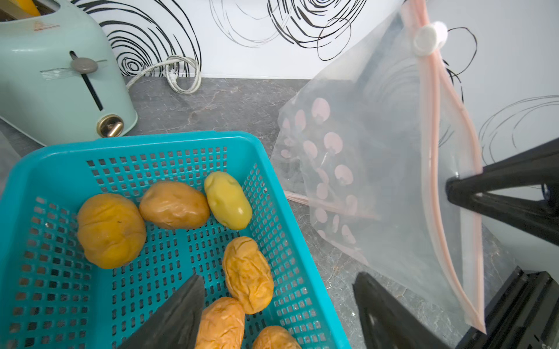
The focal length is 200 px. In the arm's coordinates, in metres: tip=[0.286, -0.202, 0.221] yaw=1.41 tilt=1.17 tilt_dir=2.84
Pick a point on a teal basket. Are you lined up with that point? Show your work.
Teal basket: at (76, 306)
Where the gripper would land if lowered vertically: (231, 318)
Error right in the image ≈ -0.159 m
Error up in the image ≈ 0.010 m
Image right, in the arm's axes = (cos(yaw), sin(yaw)) = (cos(1.41), sin(1.41)) = (0.160, 0.987)
Image up, in the arm's axes = (-sin(yaw), cos(yaw)) = (-0.987, 0.160)
Move = error right × image right + error up × image up = -0.159 × (0.160, 0.987) + 0.010 × (-0.987, 0.160) = (-0.035, -0.155) m
New position = tip + move = (0.286, -0.202) + (-0.035, -0.155) = (0.251, -0.357) m
Distance to move = √((-0.035)² + (-0.155)²) = 0.159 m
Lined up (within 0.02 m)? 0.159 ≥ 0.02, so no
